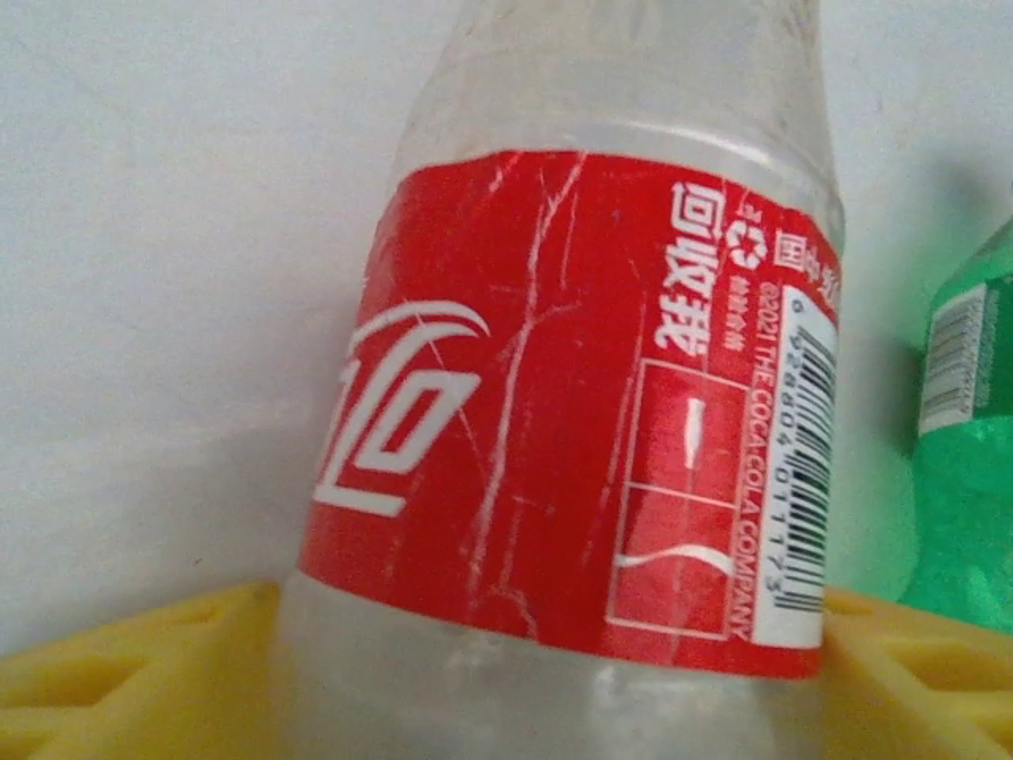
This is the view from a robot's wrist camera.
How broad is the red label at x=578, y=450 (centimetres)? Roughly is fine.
roughly 6 cm
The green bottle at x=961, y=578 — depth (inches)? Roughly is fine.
Around 5 in.
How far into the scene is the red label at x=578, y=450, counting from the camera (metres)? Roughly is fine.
Somewhere near 0.06 m.
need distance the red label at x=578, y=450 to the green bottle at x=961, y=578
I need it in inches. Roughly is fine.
Close to 4 in.
